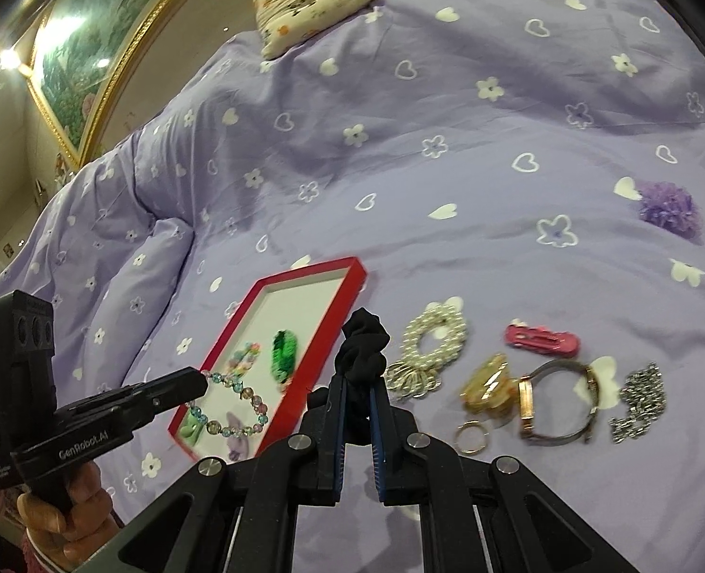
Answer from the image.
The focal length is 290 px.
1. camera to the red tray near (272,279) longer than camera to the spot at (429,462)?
yes
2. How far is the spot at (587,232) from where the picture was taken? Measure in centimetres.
around 21.2 centimetres
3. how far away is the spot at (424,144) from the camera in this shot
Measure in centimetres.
around 42.4 centimetres
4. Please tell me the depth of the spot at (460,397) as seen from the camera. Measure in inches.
around 7.5 inches
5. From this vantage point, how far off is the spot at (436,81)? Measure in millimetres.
around 380 millimetres
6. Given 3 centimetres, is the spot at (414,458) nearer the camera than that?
no
